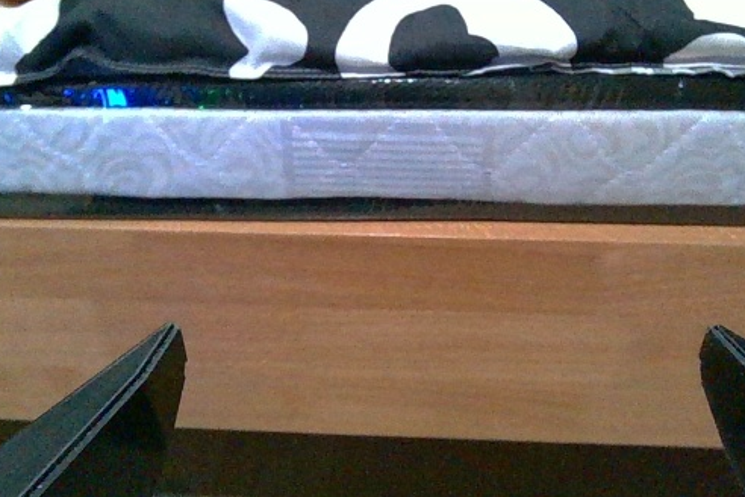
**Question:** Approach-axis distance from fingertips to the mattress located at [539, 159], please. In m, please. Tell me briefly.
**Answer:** The mattress located at [539, 159] is 0.207 m ahead.

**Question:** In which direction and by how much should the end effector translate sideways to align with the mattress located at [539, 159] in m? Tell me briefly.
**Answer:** Probably 0.068 m to the right.

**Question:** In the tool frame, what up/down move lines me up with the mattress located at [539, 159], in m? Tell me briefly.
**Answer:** It's 0.061 m down in the gripper's frame.

